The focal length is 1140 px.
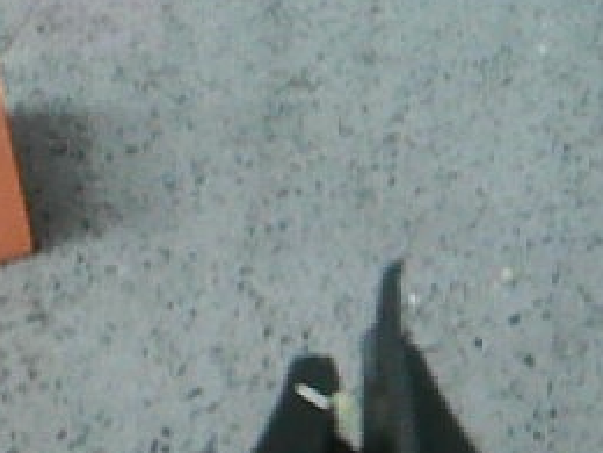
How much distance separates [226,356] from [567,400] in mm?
63

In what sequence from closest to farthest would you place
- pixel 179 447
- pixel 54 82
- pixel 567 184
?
pixel 179 447 → pixel 567 184 → pixel 54 82

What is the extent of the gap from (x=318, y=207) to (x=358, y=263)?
0.071 ft

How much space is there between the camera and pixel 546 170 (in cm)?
26.1

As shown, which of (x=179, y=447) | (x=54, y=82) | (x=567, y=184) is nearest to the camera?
(x=179, y=447)

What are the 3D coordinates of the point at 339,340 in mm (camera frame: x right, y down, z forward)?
(7, 21, 220)

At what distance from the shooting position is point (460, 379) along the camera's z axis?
21.0 cm

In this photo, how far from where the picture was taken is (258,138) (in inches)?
10.94

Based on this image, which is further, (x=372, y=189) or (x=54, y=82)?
(x=54, y=82)

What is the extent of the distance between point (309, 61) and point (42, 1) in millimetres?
93

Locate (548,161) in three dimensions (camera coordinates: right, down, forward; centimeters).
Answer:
(5.7, -1.5, 26.3)

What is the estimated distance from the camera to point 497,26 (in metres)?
0.32

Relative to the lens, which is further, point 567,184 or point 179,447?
point 567,184

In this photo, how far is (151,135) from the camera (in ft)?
0.92

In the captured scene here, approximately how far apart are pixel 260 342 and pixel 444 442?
0.13 metres

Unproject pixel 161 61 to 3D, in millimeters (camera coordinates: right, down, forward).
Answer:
(-39, -45, 312)

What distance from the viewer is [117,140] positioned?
0.28 metres

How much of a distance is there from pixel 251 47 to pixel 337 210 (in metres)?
0.08

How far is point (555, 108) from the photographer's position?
0.28 m

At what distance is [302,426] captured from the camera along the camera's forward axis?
0.10m

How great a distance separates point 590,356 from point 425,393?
117 millimetres

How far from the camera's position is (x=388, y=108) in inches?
11.25
